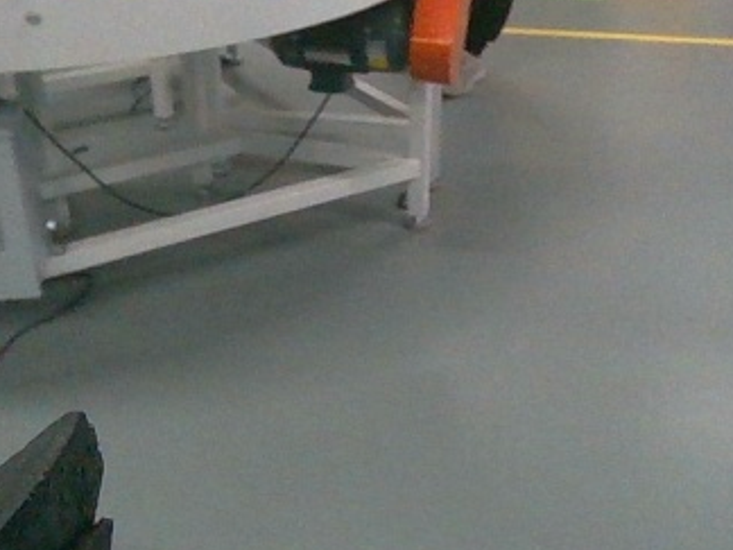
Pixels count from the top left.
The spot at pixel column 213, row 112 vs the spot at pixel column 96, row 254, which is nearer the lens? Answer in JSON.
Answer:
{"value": "spot at pixel column 96, row 254"}
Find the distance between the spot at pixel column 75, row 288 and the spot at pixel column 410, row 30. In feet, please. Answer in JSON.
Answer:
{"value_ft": 2.9}
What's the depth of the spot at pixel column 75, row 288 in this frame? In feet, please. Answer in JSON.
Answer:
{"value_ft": 6.4}
